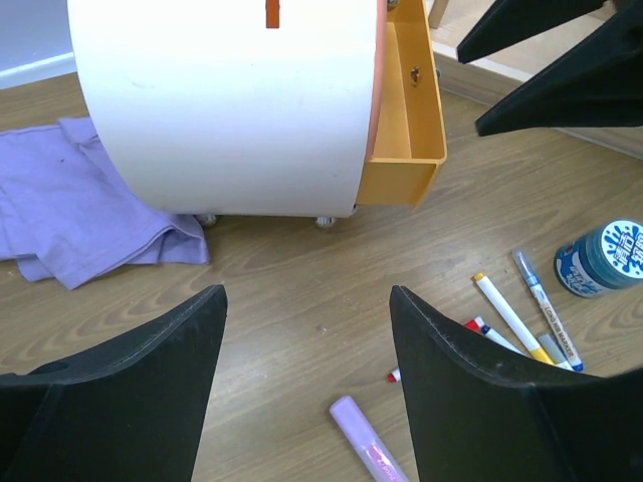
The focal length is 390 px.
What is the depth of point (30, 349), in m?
0.365
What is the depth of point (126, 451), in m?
0.075
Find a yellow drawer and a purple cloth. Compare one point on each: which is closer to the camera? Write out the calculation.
Yellow drawer: pixel (416, 150), depth ≈ 32.3 cm
Purple cloth: pixel (74, 223), depth ≈ 37.6 cm
Compare the depths: 32.3 < 37.6
Closer to the camera: yellow drawer
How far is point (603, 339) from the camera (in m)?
0.409
